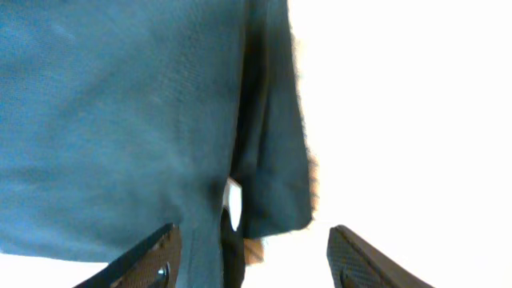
What's the remaining forward stroke to the black cloth at (104, 95)? Answer in inches. Just the number.
3.2

pointing at the black cloth at (104, 95): required horizontal and vertical move
Answer in inches. Just the number. Use signs: + is right and up.
(-3.6, +1.3)

